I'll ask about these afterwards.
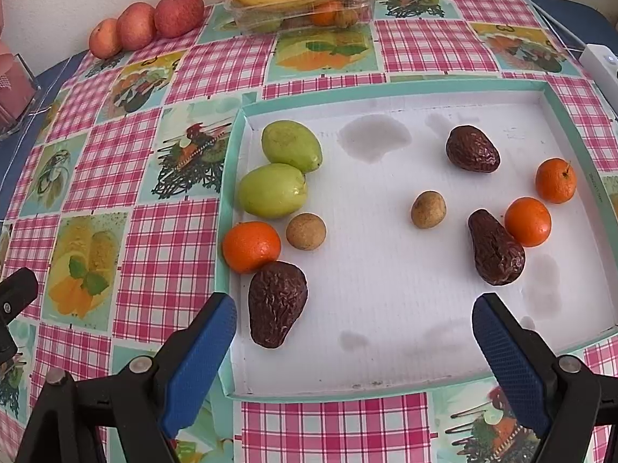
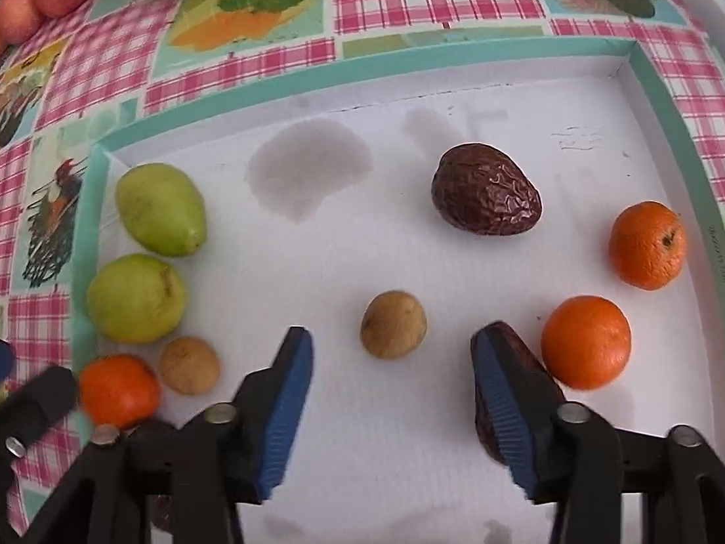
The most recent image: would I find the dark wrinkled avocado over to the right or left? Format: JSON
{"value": "right"}
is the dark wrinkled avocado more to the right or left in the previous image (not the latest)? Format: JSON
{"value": "right"}
